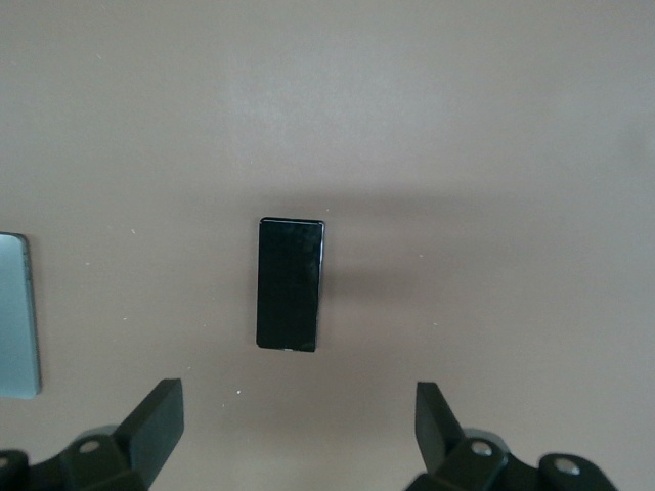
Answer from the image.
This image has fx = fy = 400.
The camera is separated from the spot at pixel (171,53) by 41 centimetres.
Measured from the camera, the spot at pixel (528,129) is 42 centimetres away.
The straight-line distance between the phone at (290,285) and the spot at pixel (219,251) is 9 centimetres.
